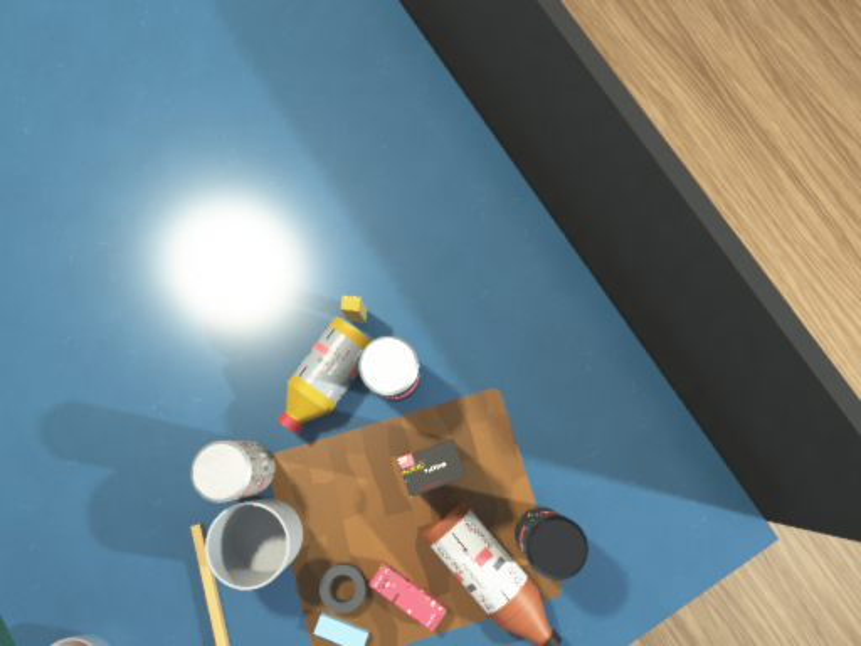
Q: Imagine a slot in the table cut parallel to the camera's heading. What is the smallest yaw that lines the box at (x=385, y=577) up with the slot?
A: About 53 degrees.
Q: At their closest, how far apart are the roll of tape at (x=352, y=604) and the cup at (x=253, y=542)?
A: About 4 centimetres.
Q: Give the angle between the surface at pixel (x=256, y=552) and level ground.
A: About 0 degrees.
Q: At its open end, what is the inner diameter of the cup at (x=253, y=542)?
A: About 9 centimetres.
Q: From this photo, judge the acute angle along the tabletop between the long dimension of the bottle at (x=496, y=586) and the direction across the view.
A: About 49 degrees.
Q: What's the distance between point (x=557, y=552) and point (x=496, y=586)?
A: About 10 centimetres.
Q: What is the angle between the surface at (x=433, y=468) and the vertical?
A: About 90 degrees.
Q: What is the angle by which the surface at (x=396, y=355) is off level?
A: About 0 degrees.
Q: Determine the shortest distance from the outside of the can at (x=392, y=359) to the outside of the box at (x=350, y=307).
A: About 5 centimetres.
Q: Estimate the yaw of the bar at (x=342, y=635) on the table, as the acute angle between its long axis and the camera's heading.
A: About 67 degrees.
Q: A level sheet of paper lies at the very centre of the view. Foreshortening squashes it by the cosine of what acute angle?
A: About 10 degrees.
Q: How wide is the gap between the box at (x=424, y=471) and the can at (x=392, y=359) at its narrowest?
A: About 7 centimetres.
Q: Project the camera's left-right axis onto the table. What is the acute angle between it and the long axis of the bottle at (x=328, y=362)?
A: About 55 degrees.
